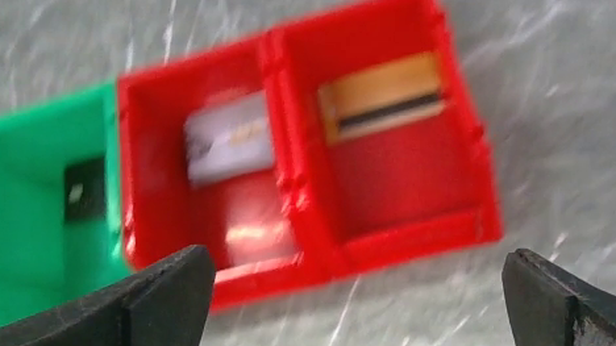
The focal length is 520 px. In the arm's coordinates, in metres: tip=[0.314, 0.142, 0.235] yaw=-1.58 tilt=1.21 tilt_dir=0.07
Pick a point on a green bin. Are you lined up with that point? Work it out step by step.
Green bin: at (44, 246)
Where the gripper would land, going straight down: (442, 321)
Gap right in the picture ≈ -0.315 m
Gap up in the picture ≈ 0.060 m
Picture right, in the arm's axes = (cos(yaw), sin(yaw)) = (cos(-1.58), sin(-1.58)) = (-0.009, -1.000)
Picture up, in the arm's axes = (-sin(yaw), cos(yaw)) = (1.000, -0.009)
Move = gap right × picture right + gap up × picture up = -0.315 × (-0.009, -1.000) + 0.060 × (1.000, -0.009) = (0.063, 0.314) m
Goal = tip + move = (0.314, 0.142) + (0.063, 0.314) = (0.377, 0.456) m
Distance to move = √(0.063² + 0.314²) = 0.320 m
Lined up (within 0.02 m)? 0.320 ≥ 0.02, so no
